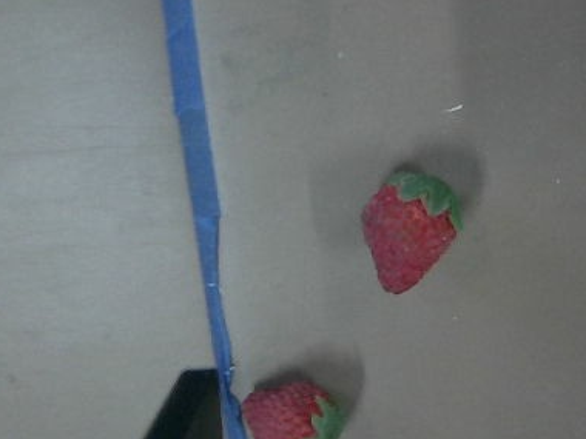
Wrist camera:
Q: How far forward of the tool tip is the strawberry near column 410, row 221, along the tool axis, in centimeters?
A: Moving straight along its axis, the tool tip reaches the level of the strawberry near column 410, row 221 after 6.9cm.
